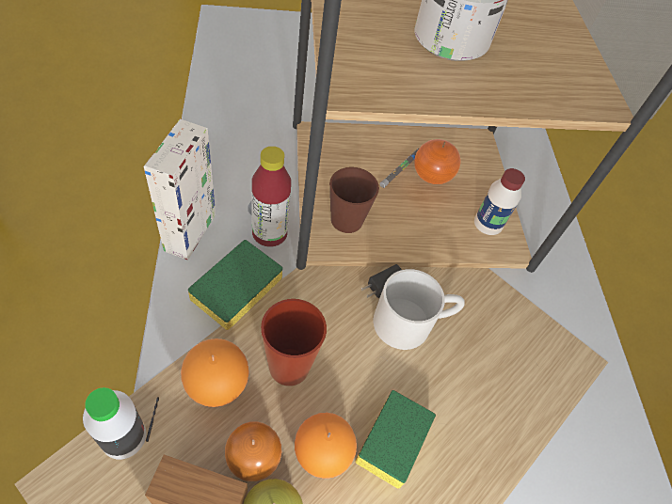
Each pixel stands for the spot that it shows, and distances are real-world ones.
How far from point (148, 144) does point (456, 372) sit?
143.0 cm

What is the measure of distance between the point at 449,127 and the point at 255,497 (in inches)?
26.95

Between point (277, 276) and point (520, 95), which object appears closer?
point (520, 95)

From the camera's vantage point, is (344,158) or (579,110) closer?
(579,110)

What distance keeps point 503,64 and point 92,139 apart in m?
1.533

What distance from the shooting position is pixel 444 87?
0.611 m

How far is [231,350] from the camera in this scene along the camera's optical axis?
25.56 inches

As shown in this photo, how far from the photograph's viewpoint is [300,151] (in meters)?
0.915

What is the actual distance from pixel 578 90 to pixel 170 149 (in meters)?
0.471

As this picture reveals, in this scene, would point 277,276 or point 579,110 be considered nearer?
point 579,110

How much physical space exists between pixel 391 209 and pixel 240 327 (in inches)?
11.68

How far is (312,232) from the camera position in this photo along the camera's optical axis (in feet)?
2.709

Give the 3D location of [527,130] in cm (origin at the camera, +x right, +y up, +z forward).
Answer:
(34.6, 22.0, 102.6)

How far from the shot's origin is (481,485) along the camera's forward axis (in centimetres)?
66.3

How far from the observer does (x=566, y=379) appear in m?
0.753

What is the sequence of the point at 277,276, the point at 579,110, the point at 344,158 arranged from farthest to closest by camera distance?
the point at 344,158
the point at 277,276
the point at 579,110

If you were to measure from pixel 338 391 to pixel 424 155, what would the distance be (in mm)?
383

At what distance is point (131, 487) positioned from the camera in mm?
616

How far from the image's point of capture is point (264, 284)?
29.44 inches

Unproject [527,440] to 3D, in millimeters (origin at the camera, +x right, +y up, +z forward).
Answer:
(235, -231, 700)

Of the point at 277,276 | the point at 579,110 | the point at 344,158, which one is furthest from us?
the point at 344,158

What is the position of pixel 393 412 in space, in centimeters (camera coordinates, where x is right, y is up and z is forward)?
(6.8, -18.8, 66.4)

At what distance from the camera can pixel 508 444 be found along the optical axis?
694 mm
